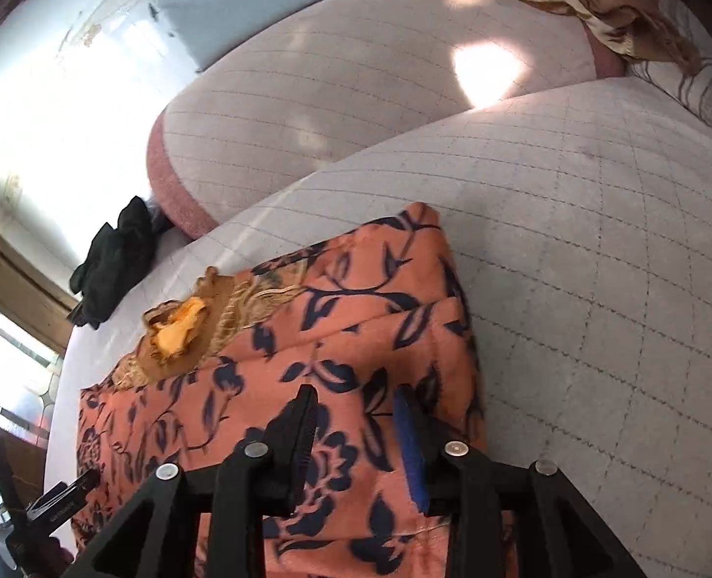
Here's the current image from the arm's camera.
Between the spot at pixel column 224, row 246 and the spot at pixel column 377, row 194, the one more in the foreground is the spot at pixel column 377, row 194.
Between the spot at pixel column 175, row 319 and the spot at pixel column 330, row 134, the one more in the foreground is the spot at pixel column 175, row 319.
Between the spot at pixel column 181, row 101 and the spot at pixel column 144, row 279, the one more in the foreground is the spot at pixel column 181, row 101.
In this image, the depth of the spot at pixel column 508, row 244 is roughly 171 mm.
The Euclidean distance from the spot at pixel column 224, row 246 to the spot at pixel column 330, row 134 measures 189 mm.
The distance separating the spot at pixel column 175, row 319 and the spot at pixel column 144, row 279 is roughly 225 mm.
